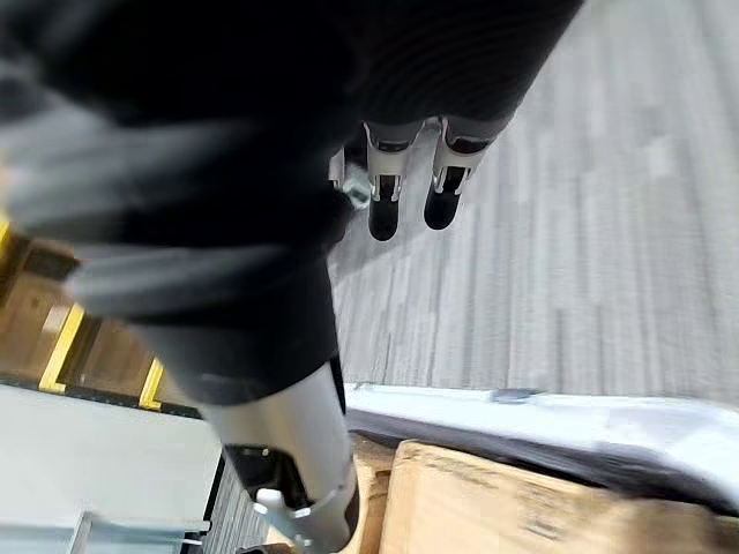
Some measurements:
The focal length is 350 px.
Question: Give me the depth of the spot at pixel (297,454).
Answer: That's 8.2 cm.

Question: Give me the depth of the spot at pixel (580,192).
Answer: That's 73.0 cm.

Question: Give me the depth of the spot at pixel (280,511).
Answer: That's 8.9 cm.

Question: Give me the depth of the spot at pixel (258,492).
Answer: That's 8.6 cm.

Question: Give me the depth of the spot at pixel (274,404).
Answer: That's 7.4 cm.

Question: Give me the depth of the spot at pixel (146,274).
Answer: That's 5.5 cm.

